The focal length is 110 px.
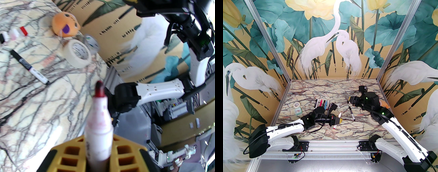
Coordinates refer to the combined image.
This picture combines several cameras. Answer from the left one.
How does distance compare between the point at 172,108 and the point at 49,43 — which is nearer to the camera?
the point at 49,43

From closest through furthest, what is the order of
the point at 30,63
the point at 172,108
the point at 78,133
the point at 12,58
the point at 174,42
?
the point at 12,58 → the point at 30,63 → the point at 78,133 → the point at 174,42 → the point at 172,108

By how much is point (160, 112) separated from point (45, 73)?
125.1cm

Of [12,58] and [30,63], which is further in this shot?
[30,63]

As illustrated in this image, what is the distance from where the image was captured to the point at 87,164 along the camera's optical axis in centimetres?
5.6

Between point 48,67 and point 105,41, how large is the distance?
39.0 cm

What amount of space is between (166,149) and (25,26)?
3.435 meters

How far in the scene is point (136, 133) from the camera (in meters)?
0.551

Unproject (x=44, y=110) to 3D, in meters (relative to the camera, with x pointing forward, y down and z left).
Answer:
(0.250, 0.069, 0.133)

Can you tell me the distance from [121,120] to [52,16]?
58.4 centimetres

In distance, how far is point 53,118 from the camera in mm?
258

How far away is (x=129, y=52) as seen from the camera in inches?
23.46

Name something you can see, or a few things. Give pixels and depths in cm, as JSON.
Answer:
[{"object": "orange plush toy", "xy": [65, 24], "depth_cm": 34.0}, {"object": "masking tape roll", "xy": [79, 53], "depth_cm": 41.1}]

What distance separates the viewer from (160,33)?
47.9 cm

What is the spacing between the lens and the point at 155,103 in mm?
1093

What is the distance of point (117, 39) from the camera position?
573 millimetres

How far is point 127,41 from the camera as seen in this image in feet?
1.854

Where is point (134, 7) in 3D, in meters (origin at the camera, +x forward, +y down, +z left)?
(0.114, -0.099, -0.047)
